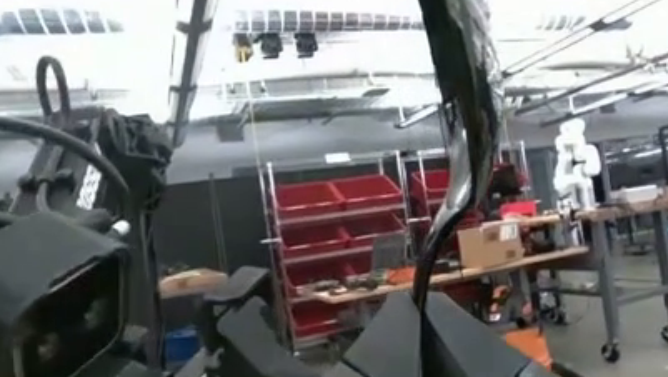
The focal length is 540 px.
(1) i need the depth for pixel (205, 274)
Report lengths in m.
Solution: Approx. 2.59 metres.
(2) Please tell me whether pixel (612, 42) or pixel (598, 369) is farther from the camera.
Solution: Pixel (612, 42).
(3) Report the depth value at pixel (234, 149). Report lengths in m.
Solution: Approx. 4.75 metres.
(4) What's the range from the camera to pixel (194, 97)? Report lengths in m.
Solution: Approx. 4.60 metres.
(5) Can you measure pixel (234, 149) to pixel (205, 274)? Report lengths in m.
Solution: Approx. 2.30 metres.
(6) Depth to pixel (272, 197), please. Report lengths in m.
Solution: Approx. 4.10 metres.
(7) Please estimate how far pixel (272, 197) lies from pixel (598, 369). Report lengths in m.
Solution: Approx. 2.53 metres.
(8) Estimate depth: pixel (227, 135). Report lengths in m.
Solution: Approx. 4.79 metres.
